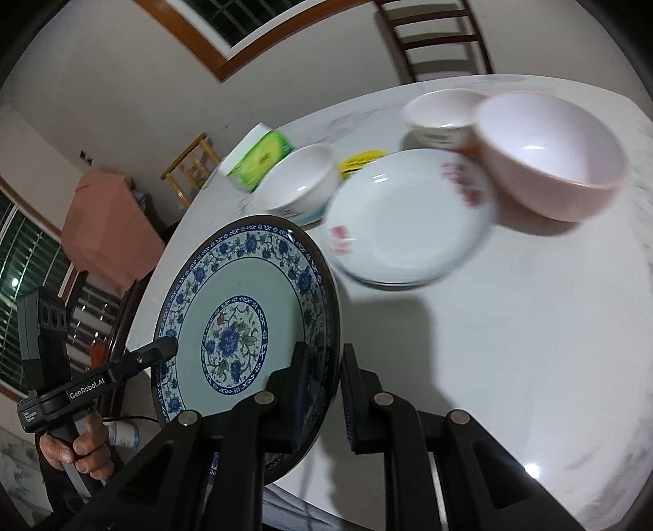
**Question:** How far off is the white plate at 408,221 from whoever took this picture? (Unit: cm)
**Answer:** Approximately 23.6 cm.

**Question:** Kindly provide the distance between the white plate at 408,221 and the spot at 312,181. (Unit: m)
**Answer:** Approximately 0.158 m.

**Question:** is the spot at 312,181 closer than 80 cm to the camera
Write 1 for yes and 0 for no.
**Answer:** 1

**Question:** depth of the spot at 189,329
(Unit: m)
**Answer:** Approximately 0.198 m.

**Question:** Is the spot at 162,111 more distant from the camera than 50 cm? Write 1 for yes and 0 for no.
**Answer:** 1

